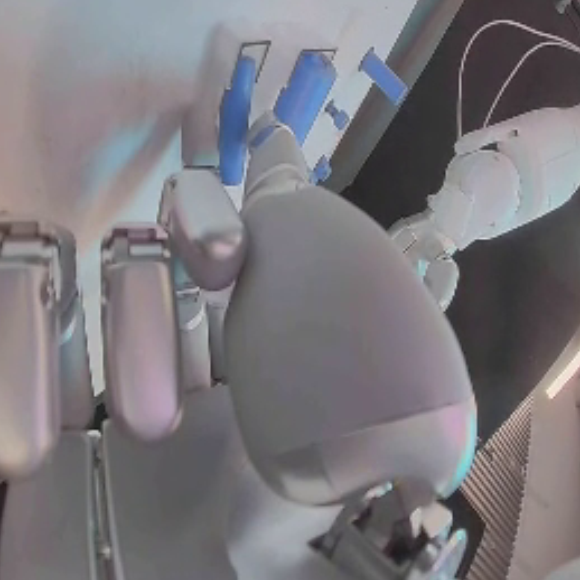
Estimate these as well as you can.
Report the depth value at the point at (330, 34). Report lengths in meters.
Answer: Approximately 0.159 meters.
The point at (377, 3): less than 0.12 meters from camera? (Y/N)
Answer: N
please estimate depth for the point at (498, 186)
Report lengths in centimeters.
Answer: It's 31.5 centimeters away.
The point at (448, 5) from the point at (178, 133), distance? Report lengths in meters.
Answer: ~0.530 meters
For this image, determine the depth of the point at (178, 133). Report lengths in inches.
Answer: Depth: 4.8 inches.
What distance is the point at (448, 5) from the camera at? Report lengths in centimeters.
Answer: Depth: 37.8 centimeters.
